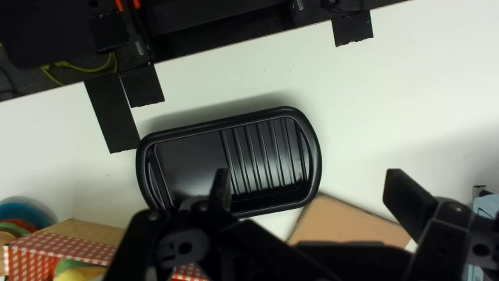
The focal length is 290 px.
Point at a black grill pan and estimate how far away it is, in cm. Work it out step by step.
Location: (187, 164)
Endpoints: (139, 187), (321, 151)
Size in the image = sqrt((321 - 139)^2 + (187 - 151)^2) = 186 px
Actual size ≈ 25.6 cm
Distance from the camera = focal length * actual size / size in the image = 290 * 25.6 / 186 = 39.9 cm
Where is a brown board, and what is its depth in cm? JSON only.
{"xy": [347, 223], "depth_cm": 44.2}
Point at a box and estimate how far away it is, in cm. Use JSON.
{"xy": [66, 248], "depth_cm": 36.3}
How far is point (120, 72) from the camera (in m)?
0.39
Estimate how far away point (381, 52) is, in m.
0.38
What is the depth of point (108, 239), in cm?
41.1
